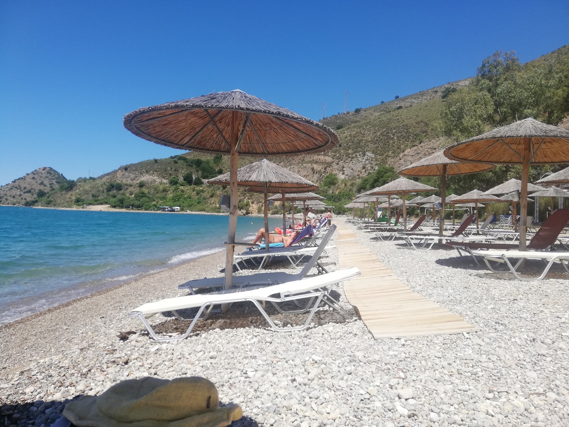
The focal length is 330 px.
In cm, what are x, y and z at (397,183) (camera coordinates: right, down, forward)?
(402, -107, 1184)

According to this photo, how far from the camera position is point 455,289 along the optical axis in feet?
15.0

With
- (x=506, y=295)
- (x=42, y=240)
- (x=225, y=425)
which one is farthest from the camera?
(x=42, y=240)

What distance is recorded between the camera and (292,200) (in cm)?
1867

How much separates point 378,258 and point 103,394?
20.7ft

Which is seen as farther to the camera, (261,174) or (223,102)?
(261,174)

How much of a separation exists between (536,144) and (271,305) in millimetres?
6234

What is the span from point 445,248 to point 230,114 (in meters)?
7.52

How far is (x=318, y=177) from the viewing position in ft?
208

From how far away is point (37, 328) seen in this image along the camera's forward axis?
5020mm

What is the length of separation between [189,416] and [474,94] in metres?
28.6

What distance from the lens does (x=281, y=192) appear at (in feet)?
36.9

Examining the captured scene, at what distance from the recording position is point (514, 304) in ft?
12.4

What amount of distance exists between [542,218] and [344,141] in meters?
43.6

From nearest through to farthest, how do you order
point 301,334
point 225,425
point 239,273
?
point 225,425 < point 301,334 < point 239,273

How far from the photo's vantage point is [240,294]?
3418mm

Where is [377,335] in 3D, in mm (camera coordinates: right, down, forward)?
(817, 1073, 2924)

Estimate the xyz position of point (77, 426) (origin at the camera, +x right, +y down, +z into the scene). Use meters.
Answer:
(-1.12, 1.15, 1.80)

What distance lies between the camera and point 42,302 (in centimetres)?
698

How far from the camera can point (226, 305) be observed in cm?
405

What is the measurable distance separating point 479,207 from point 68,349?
29.4 metres

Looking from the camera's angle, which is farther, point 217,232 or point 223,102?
point 217,232

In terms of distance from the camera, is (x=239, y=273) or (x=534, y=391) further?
(x=239, y=273)
